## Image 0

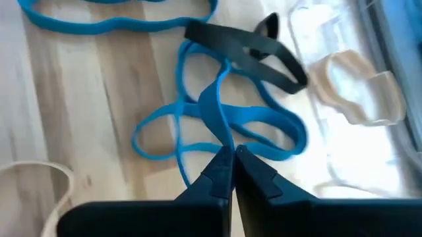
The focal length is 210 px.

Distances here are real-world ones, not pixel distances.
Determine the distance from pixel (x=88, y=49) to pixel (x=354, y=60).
Close to 0.303 metres.
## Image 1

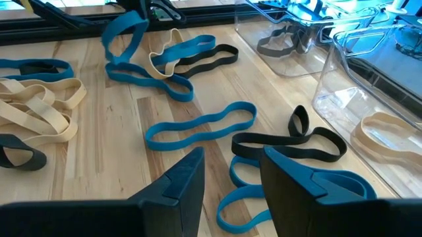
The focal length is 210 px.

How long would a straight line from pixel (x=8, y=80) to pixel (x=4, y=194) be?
Roughly 0.172 metres in a straight line.
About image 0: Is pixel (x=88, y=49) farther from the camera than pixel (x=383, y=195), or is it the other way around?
Pixel (x=383, y=195) is further.
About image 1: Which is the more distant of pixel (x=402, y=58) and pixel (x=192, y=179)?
That would be pixel (x=402, y=58).
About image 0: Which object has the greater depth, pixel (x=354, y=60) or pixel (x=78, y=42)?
Pixel (x=354, y=60) sits farther back.
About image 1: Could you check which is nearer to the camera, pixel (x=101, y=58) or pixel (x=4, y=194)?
Going with pixel (x=4, y=194).
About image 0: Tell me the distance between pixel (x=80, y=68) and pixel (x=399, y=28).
They're about 0.418 metres apart.
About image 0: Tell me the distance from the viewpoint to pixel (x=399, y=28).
0.315 metres, roughly.
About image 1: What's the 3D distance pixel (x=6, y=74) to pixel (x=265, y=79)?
Just about 0.422 metres.
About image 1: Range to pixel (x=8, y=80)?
0.297 metres, roughly.
